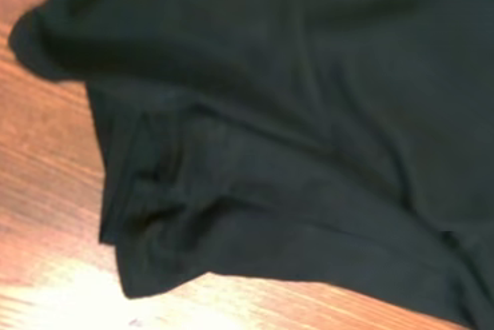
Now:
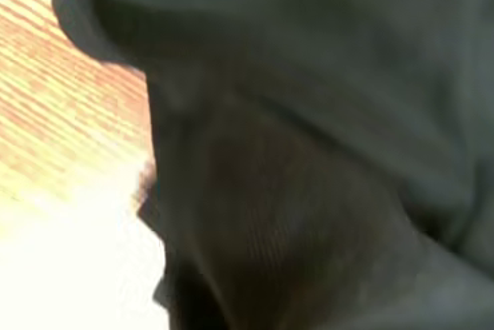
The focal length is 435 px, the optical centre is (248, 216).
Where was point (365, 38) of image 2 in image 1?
[232, 66]
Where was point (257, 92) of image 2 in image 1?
[163, 113]
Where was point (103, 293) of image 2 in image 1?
[67, 290]
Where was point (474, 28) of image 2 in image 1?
[303, 52]
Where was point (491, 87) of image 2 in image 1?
[323, 89]
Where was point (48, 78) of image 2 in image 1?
[3, 123]
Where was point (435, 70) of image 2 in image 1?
[284, 82]
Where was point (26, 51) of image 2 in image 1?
out of view
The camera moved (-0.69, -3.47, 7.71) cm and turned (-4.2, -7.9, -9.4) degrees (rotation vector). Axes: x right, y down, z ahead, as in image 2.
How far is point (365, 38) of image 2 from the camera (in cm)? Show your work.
In image 1: (232, 66)
Lens distortion: small
Without the rotation = (232, 66) rotated by (4.2, 7.9, 9.4) degrees = (321, 32)
Disparity in x = 321 - 365 = -44 px
Pixels from centre = 321 - 248 = 73 px
Depth = (focal length * move right - pixels from centre * move ahead) / disparity = (435 * (-0.69) - 73 * 7.71) / (-44) = (-300.15 - 562.83) / (-44) = -862.98 / (-44) = 19.6 cm
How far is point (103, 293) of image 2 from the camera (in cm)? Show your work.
In image 1: (67, 290)
Lens distortion: small
Without the rotation = (67, 290) rotated by (4.2, 7.9, 9.4) degrees = (128, 231)
Disparity in y = 231 - 293 = -62 px
Pixels from centre = 231 - 216 = 15 px
Depth = (focal length * move down - pixels from centre * move ahead) / disparity = (435 * (-3.47) - 15 * 7.71) / (-62) = (-1509.45 - 115.65) / (-62) = -1625.1 / (-62) = 26.2 cm
